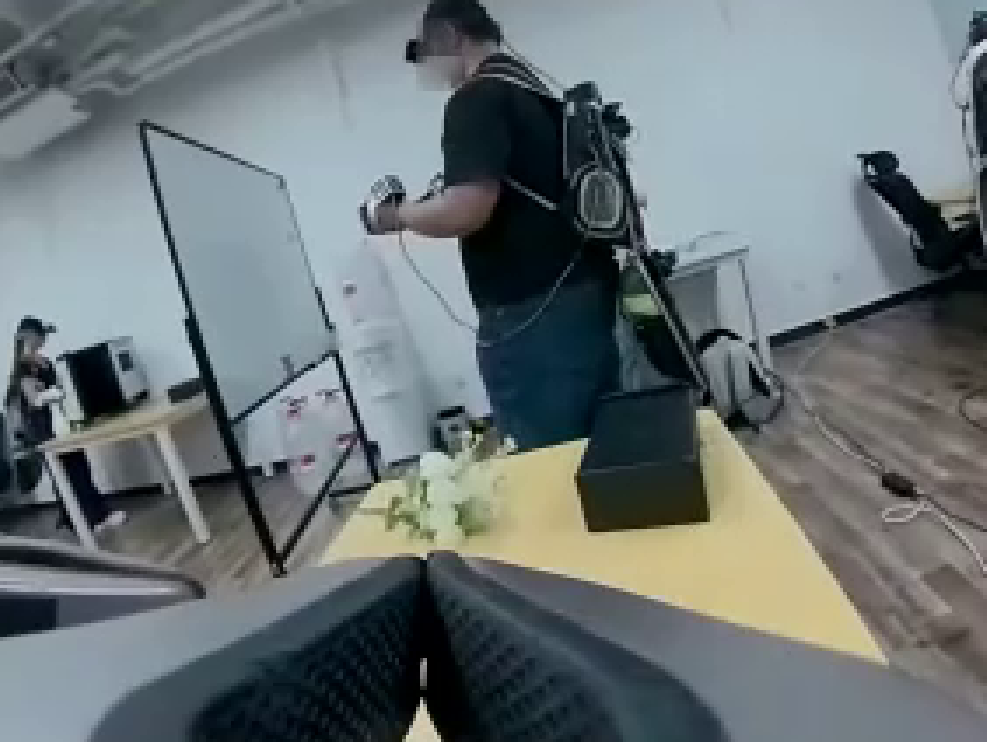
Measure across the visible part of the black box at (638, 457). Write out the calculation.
Actual size ≈ 14.2 cm
Endpoints: (582, 464), (701, 451)
Size in pixels = sqrt((701 - 582)^2 + (464 - 451)^2) = 120 px
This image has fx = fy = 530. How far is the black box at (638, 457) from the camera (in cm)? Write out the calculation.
Depth = focal length * actual size / size in pixels = 530 * 14.2 / 120 = 62.7 cm
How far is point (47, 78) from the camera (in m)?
3.204
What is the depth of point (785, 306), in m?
3.151
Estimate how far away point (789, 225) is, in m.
3.095
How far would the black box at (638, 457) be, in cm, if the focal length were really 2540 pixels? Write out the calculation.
Depth = focal length * actual size / size in pixels = 2540 * 14.2 / 120 = 300.6 cm
